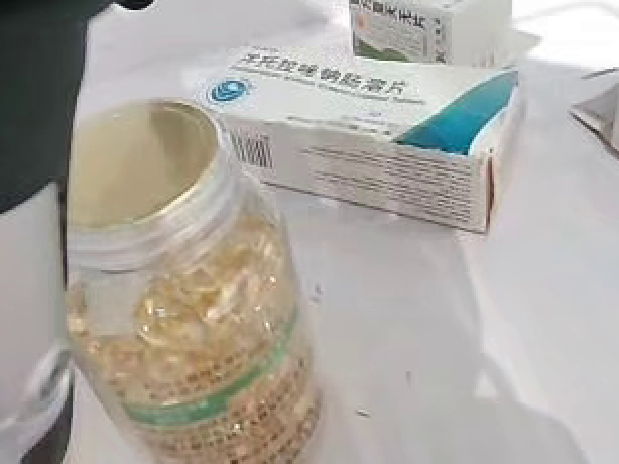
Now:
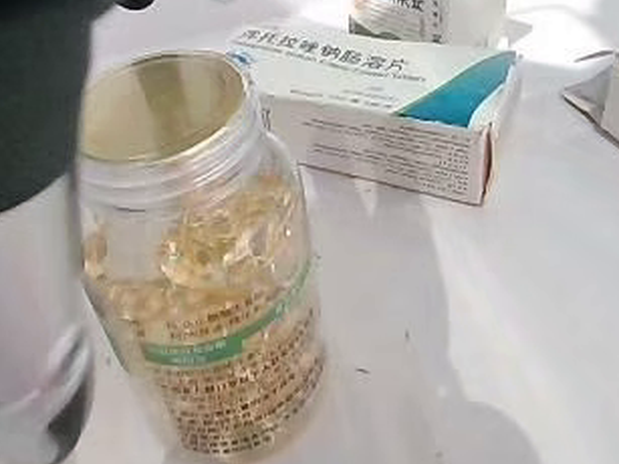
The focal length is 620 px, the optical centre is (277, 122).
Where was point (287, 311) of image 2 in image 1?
[273, 365]
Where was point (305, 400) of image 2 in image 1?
[300, 450]
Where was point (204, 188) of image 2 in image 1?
[183, 245]
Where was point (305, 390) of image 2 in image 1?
[299, 440]
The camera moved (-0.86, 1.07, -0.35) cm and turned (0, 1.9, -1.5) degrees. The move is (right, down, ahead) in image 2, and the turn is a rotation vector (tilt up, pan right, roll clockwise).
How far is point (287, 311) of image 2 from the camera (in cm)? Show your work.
Match in image 1: (273, 365)
Lens distortion: small
With the camera's turn undone = (273, 365) rotated by (0, -1.9, 1.5) degrees = (246, 365)
Disparity in y = 365 − 311 = 54 px
Pixels from centre = 365 − 122 = 243 px
Depth = (focal length × move down − pixels from centre × move ahead) / disparity = (620 × 1.07 − 243 × (-0.35)) / 54 = (663.4 − (-85.05)) / 54 = 748.45 / 54 = 13.9 cm
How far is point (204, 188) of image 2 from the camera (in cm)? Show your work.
Match in image 1: (183, 245)
Lens distortion: small
With the camera's turn undone = (183, 245) rotated by (0, -1.9, 1.5) degrees = (159, 243)
Disparity in y = 243 − 188 = 55 px
Pixels from centre = 243 − 122 = 121 px
Depth = (focal length × move down − pixels from centre × move ahead) / disparity = (620 × 1.07 − 121 × (-0.35)) / 55 = (663.4 − (-42.35)) / 55 = 705.75 / 55 = 12.8 cm
